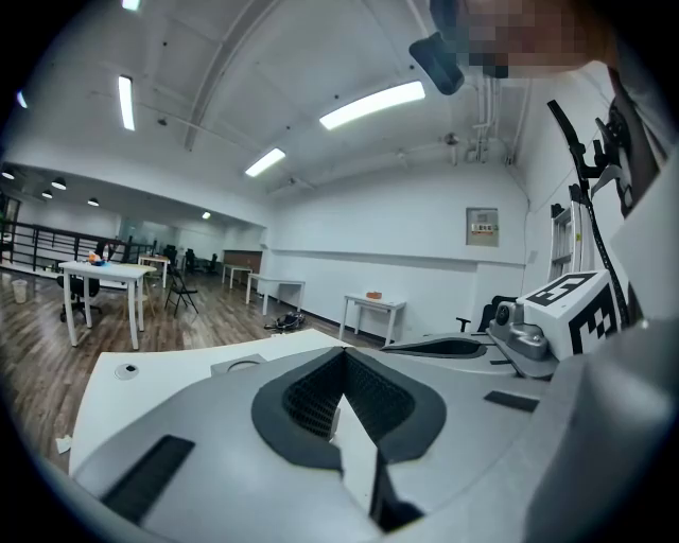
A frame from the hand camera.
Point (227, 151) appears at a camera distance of 102.4 in.
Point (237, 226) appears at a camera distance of 207.9 in.
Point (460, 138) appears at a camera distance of 61.3 in.
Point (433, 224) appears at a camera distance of 84.5 in.
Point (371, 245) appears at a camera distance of 106.2 in.
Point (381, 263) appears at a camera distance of 104.7 in.
